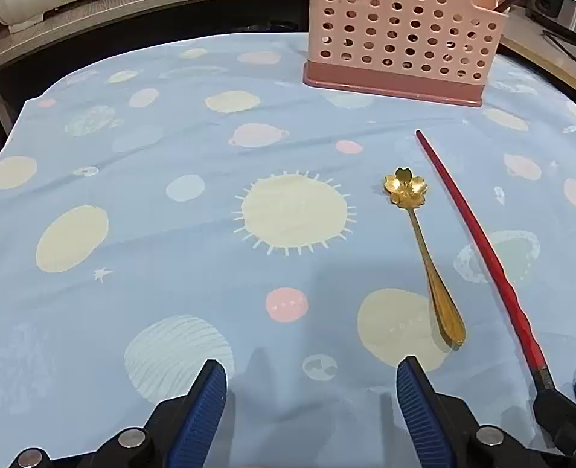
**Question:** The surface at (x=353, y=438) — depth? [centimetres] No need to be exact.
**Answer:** roughly 13 centimetres

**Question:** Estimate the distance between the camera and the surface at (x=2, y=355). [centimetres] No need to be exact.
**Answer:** roughly 15 centimetres

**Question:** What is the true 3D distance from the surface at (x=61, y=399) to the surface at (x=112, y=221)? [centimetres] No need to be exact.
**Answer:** roughly 11 centimetres

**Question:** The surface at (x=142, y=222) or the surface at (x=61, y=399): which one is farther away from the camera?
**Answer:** the surface at (x=142, y=222)

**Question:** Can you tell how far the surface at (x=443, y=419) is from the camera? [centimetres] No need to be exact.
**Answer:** roughly 8 centimetres

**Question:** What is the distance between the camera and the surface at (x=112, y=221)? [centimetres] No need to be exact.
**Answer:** roughly 21 centimetres

